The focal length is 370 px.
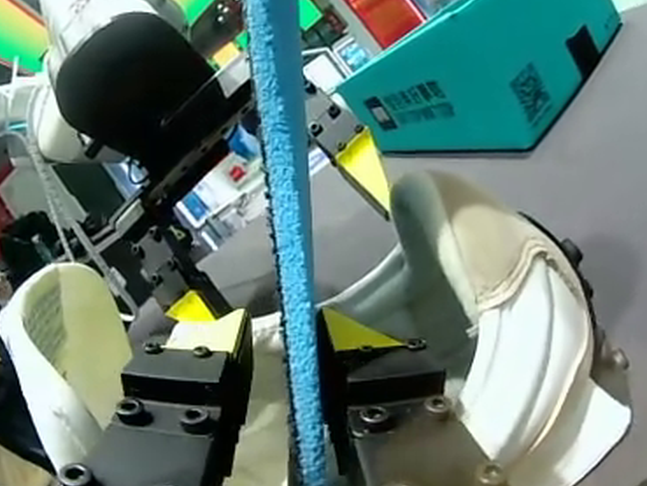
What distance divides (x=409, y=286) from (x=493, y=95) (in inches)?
9.45

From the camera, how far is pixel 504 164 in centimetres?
31.3

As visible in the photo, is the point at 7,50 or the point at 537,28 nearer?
the point at 537,28

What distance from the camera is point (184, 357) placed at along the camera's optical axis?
7.7cm

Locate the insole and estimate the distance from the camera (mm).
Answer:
(279,39), 63 mm

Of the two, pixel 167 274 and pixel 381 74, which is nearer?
pixel 167 274

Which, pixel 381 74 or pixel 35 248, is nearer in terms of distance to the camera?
pixel 381 74

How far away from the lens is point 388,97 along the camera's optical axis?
0.451 m

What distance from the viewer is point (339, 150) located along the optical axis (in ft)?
0.507

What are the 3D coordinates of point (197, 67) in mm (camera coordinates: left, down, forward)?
(61, -84, 158)

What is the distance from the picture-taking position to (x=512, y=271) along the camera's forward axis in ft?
0.249

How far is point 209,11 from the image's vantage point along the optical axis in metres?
6.321

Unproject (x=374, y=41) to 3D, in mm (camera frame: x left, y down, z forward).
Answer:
(-1136, -4076, 6792)

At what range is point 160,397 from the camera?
2.71 inches

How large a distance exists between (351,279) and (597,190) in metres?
0.223

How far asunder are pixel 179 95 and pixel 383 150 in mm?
484

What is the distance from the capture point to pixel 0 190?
3.829m

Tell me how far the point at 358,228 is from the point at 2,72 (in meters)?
7.817
